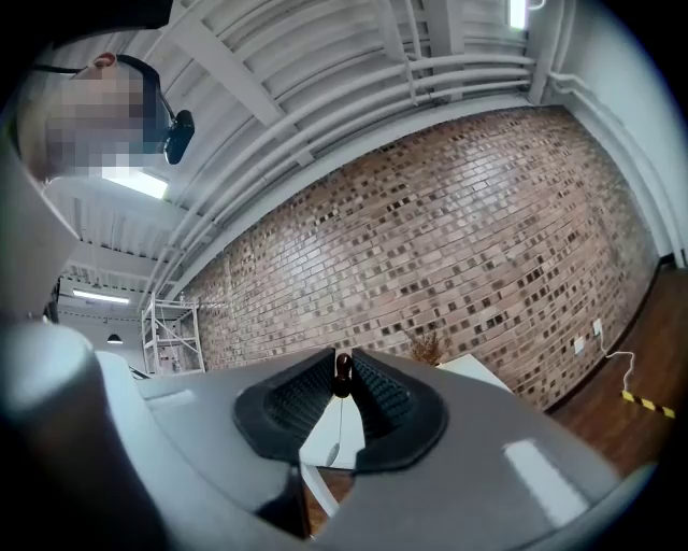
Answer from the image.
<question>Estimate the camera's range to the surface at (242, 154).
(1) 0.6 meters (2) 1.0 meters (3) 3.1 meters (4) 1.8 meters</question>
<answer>2</answer>
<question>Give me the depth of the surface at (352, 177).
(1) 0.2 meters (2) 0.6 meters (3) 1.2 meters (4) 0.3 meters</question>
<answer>3</answer>
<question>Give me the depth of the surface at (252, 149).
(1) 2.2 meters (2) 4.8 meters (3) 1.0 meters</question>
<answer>3</answer>
